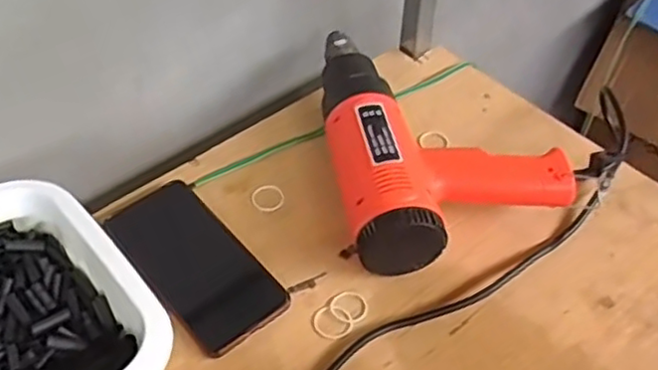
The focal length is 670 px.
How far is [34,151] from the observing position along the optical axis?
0.58m

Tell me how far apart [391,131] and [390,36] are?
280 mm

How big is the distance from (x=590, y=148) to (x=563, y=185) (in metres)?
0.11

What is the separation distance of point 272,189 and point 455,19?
1.519 feet

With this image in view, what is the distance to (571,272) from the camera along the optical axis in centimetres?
55.3

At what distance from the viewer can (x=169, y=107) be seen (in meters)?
0.64

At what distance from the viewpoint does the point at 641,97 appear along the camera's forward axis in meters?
1.27

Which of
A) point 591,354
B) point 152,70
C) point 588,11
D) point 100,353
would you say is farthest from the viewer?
point 588,11

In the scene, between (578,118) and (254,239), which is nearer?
(254,239)

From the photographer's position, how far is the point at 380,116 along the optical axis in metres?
0.57

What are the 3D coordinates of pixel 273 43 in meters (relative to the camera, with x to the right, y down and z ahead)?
(-0.057, -0.148, 0.704)

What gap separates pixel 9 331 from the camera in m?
0.47

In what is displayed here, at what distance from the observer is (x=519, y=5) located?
40.59 inches

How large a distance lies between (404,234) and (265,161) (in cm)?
17.3

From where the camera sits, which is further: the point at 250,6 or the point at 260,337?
the point at 250,6

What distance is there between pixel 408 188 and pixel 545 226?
14.5cm

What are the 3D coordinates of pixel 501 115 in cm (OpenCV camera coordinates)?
(17.6, -7.0, 68.2)

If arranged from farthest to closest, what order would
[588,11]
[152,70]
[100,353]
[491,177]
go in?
[588,11], [152,70], [491,177], [100,353]

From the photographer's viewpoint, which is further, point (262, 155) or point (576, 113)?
point (576, 113)

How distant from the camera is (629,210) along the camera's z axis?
23.58 inches

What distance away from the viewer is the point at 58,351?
17.78 inches

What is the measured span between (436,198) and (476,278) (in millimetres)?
74

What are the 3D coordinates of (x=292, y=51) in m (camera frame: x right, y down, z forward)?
(-0.039, -0.144, 0.727)
